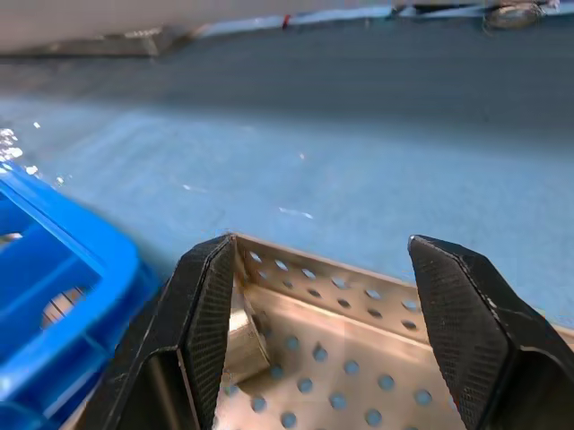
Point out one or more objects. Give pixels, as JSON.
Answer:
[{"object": "metal roller", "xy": [243, 333]}]

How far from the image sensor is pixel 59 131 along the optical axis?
40.1 centimetres

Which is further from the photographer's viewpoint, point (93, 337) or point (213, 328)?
point (93, 337)

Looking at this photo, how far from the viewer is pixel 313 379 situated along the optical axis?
13.9cm

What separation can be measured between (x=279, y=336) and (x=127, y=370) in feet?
0.34

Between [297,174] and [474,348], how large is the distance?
0.18m

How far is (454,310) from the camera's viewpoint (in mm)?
78

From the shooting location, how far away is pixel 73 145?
1.185ft

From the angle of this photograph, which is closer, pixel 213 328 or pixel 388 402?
pixel 213 328

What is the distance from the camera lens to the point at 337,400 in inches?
5.17

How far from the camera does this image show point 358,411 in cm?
12.7

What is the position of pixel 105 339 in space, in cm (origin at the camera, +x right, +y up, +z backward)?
(-6.2, -4.3, -12.4)

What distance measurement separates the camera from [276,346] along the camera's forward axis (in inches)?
5.98

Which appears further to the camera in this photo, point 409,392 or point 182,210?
point 182,210

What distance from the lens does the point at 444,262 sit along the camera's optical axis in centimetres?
8.3

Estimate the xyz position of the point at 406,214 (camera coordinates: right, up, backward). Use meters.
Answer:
(0.065, 0.001, -0.186)

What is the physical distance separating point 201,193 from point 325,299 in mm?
130
